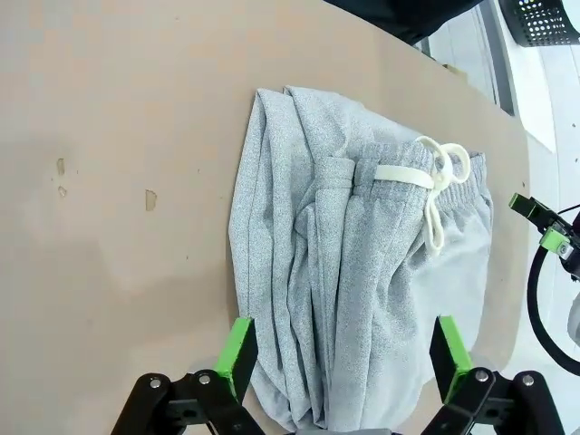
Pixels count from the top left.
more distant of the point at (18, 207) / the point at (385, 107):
The point at (385, 107).
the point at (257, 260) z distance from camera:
21.8 cm.
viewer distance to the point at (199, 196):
20.2 cm.
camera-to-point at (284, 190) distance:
21.8 cm.
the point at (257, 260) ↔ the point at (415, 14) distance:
45.9 cm.
